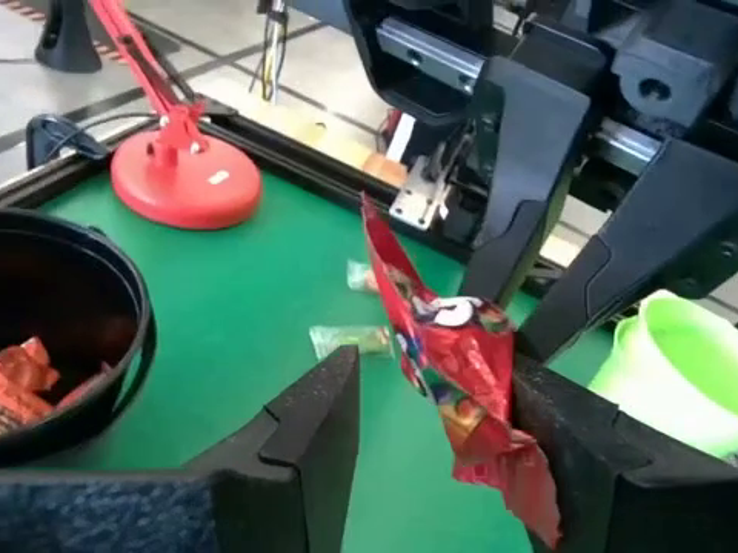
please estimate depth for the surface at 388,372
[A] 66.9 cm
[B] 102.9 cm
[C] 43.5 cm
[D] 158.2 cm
[C]
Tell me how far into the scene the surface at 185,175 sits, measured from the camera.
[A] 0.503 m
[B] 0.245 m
[A]
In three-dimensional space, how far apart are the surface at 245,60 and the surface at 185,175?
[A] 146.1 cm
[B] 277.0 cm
[B]
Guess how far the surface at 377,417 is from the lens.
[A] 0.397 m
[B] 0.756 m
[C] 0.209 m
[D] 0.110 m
[A]
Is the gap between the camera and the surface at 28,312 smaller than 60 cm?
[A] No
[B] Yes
[B]
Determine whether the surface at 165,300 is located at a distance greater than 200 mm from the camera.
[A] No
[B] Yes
[B]
